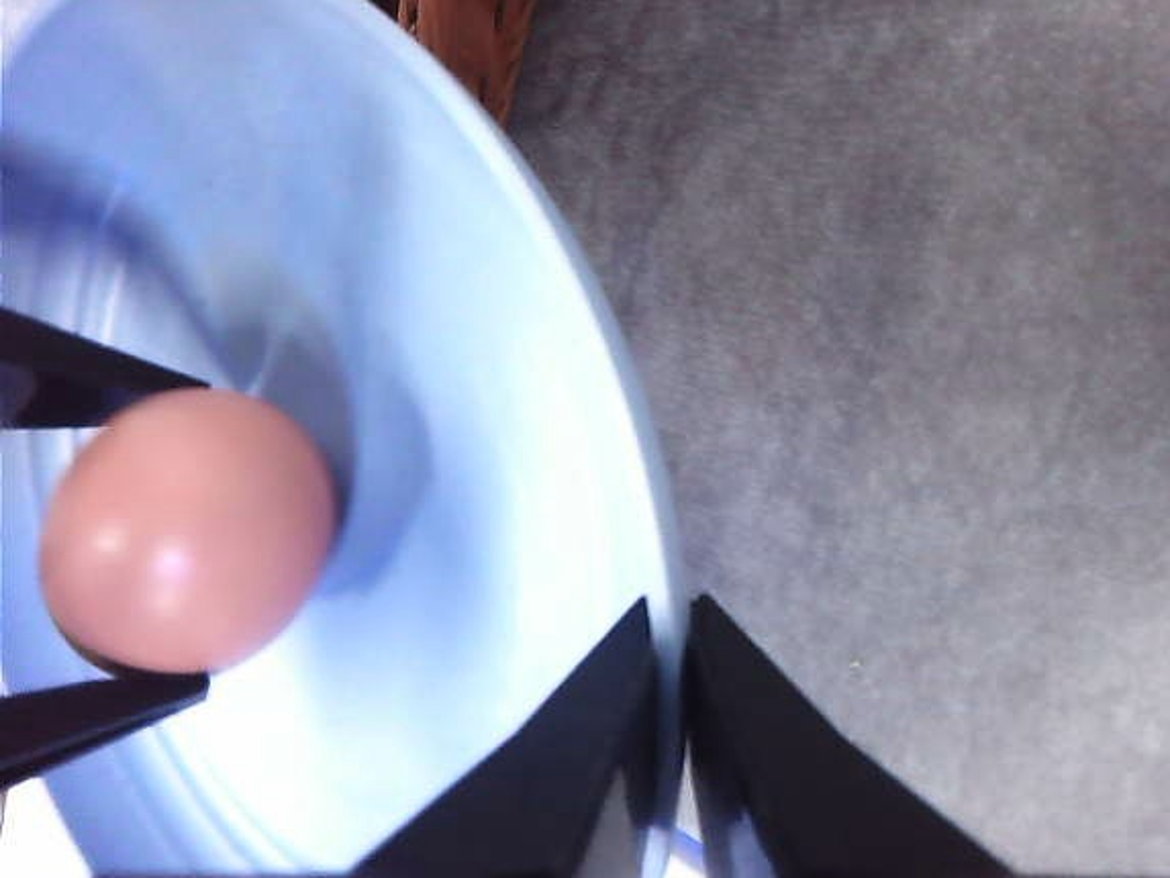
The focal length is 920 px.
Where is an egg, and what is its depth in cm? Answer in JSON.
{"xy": [188, 531], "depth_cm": 15.4}
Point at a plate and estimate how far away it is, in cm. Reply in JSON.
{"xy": [260, 199], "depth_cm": 16.7}
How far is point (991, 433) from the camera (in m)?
0.208
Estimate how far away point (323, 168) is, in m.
0.154
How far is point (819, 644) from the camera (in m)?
0.232
